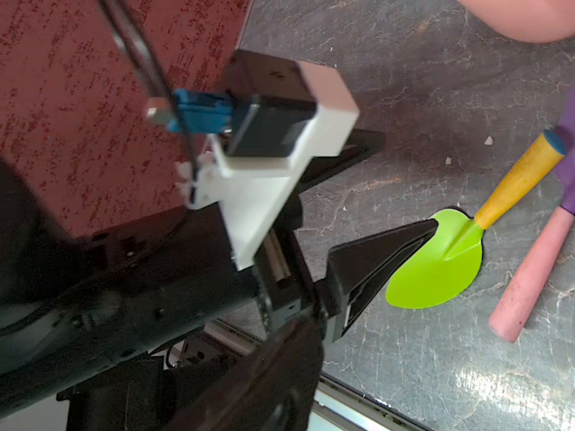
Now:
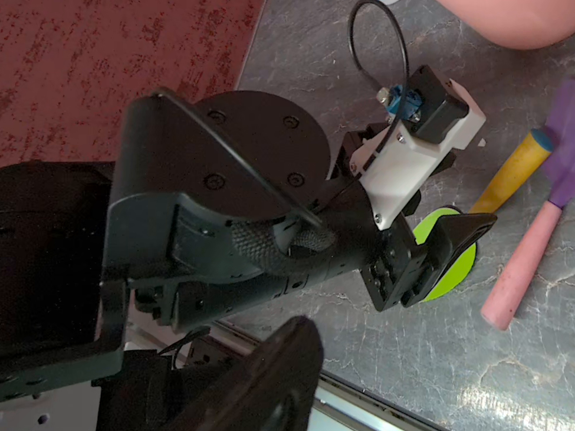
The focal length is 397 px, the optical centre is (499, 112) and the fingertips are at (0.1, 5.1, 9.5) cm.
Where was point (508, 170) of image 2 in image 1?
[518, 172]
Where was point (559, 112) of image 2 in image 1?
[574, 111]
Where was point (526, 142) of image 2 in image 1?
[538, 143]
